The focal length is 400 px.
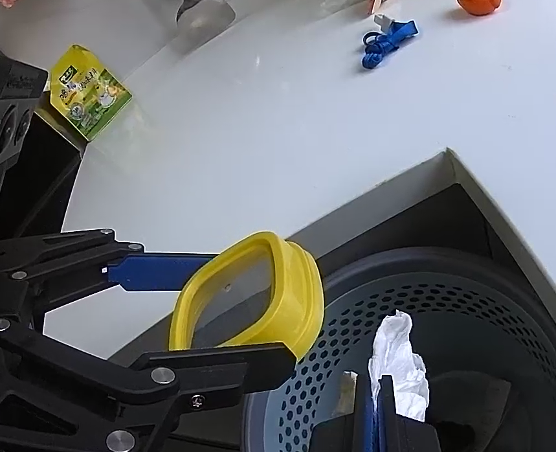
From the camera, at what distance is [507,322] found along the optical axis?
27.1 centimetres

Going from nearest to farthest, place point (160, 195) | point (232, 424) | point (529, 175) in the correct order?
point (529, 175) → point (160, 195) → point (232, 424)

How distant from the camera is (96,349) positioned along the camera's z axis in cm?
34.0

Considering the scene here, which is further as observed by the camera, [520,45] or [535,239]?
[520,45]

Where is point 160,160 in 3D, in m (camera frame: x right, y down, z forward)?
(-0.145, -0.082, 0.467)

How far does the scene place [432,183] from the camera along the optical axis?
10.33 inches

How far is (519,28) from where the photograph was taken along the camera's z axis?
0.920ft

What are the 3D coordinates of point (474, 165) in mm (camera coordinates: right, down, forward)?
(119, -41, 223)

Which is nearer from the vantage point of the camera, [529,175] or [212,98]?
[529,175]

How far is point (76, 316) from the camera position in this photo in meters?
0.398

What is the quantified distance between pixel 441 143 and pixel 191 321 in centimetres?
19.2

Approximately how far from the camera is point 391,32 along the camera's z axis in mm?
340

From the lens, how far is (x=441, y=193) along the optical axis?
271 mm

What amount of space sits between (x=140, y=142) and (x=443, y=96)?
1.388 feet

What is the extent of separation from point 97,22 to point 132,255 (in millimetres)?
671

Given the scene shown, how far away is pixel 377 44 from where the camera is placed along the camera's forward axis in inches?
13.12

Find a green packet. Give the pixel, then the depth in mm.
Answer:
(90, 93), 701 mm

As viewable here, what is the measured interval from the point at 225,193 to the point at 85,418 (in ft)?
0.895

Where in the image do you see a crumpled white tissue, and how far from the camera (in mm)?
(401, 362), 132 mm
